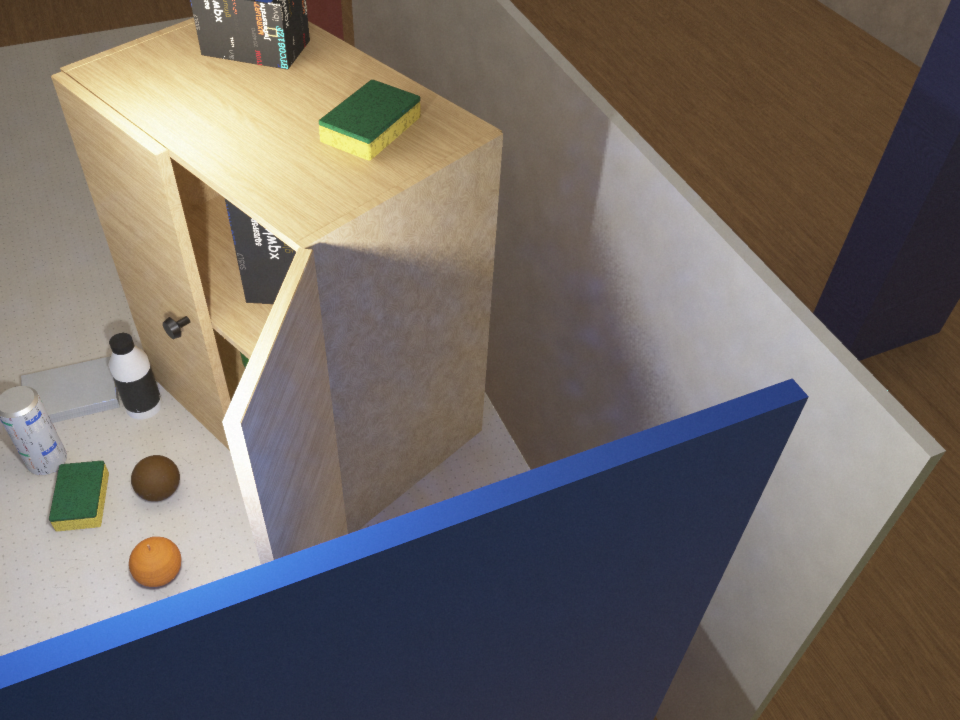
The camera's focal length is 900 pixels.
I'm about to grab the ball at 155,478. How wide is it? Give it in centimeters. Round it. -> 6 cm
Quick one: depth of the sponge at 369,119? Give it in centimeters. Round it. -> 91 cm
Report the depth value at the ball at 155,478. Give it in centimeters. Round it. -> 118 cm
